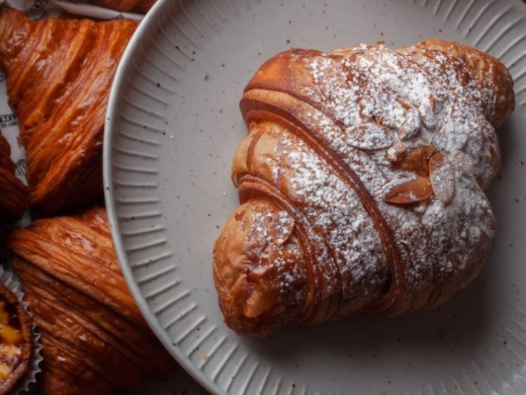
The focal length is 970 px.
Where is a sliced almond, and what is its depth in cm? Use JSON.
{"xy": [442, 178], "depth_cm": 36.4}
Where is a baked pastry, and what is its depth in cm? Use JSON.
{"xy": [360, 184], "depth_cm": 35.7}
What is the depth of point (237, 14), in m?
0.41
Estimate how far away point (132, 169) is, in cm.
38.9
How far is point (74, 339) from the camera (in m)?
0.42
